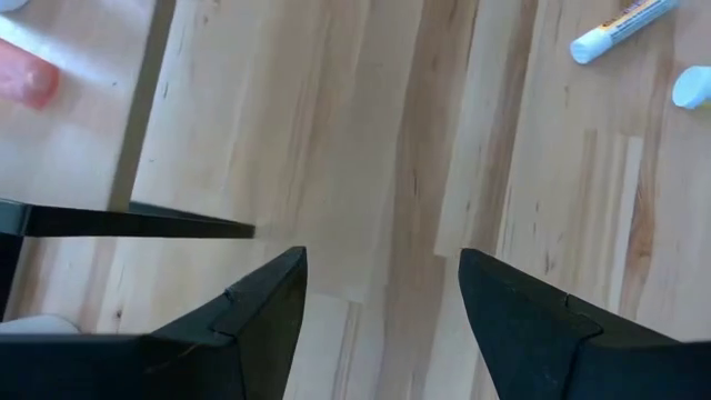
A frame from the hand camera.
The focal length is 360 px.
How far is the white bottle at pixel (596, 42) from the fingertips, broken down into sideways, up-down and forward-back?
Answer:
15.7 cm right, 7.6 cm up, 17.9 cm forward
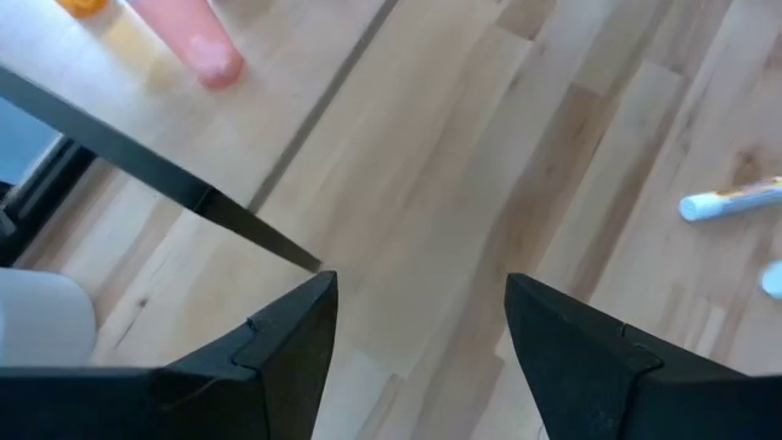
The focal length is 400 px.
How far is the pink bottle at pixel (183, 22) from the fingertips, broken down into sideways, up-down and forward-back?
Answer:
8.6 cm left, 7.5 cm up, 6.2 cm forward
